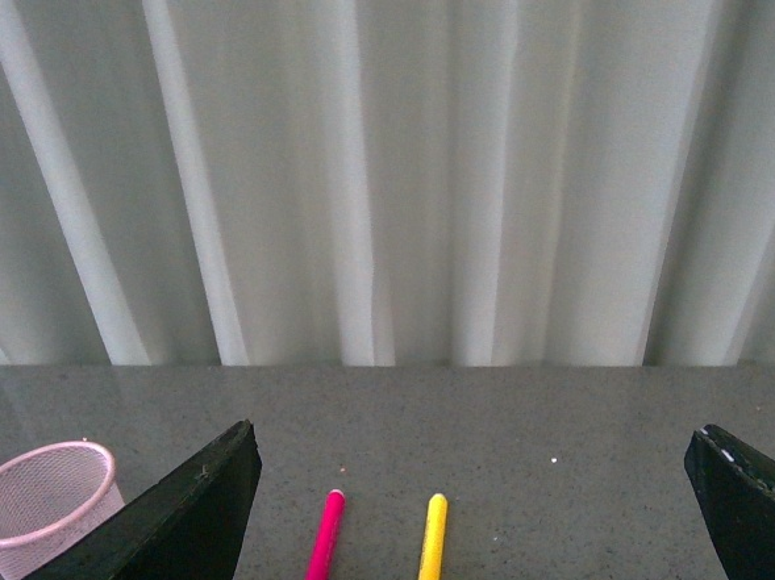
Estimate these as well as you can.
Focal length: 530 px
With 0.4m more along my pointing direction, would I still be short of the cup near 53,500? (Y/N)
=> N
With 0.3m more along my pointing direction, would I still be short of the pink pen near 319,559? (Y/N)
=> N
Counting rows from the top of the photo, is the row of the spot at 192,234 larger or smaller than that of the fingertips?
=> smaller
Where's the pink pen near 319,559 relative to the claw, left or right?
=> left
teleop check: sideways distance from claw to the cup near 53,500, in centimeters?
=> left 27cm
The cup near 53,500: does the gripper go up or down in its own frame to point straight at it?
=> down
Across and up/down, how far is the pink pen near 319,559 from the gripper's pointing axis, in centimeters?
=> left 9cm, down 28cm
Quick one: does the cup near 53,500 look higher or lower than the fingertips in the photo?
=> lower
